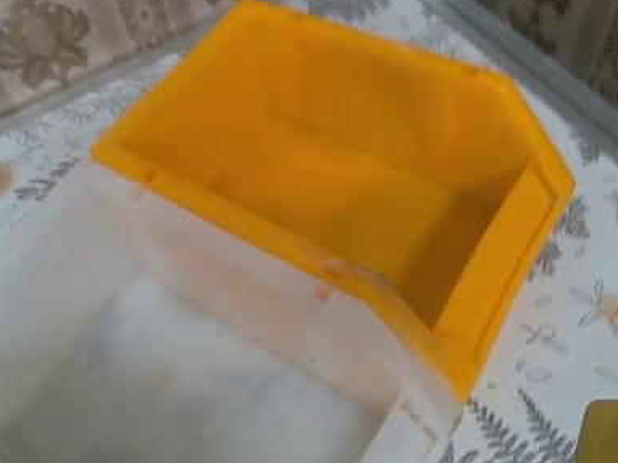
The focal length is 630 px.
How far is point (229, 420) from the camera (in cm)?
27.7
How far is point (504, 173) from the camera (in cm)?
29.6
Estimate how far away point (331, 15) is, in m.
0.426
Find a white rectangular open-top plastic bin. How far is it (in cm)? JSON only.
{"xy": [175, 408], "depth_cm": 28.4}
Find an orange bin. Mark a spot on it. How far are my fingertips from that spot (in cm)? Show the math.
Where the fingertips would meet: pixel (267, 434), depth ~ 9.3 cm
Orange bin: pixel (389, 166), depth ~ 34.3 cm
Ahead = object depth - fingertip depth = 34.3 - 9.3 = 25.0 cm
Right of the fingertips ~ 6.9 cm
Down from the fingertips ~ -5.1 cm
Straight-line distance = sqrt(ahead**2 + right**2 + down**2) = sqrt(25.0**2 + 6.9**2 + (-5.1)**2) = 26.4 cm
